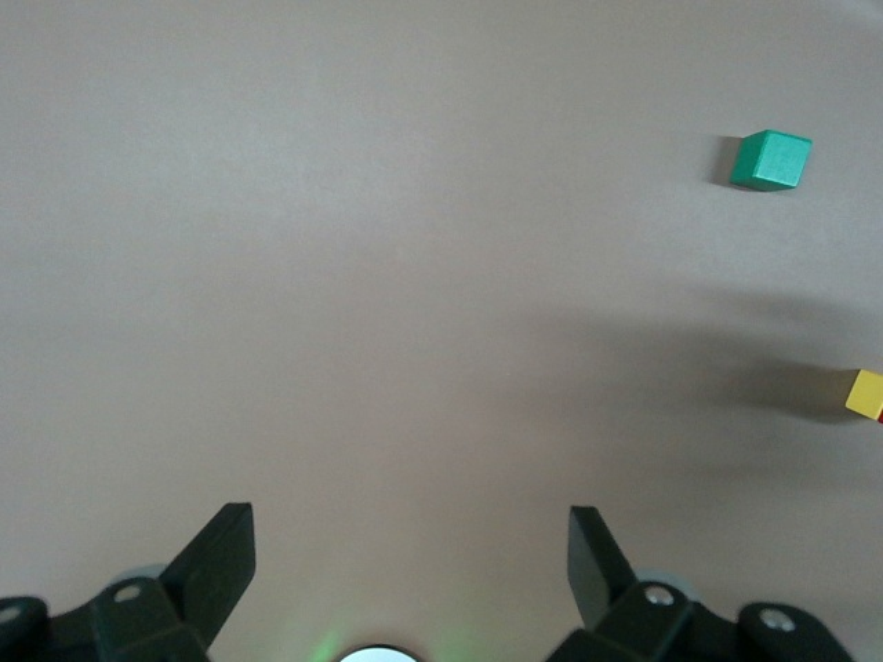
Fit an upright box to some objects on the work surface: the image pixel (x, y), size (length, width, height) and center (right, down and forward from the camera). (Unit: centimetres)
- green cube: [767, 160], [5.9, 5.8, 4.8], [34.5, -17.8, 56.8] cm

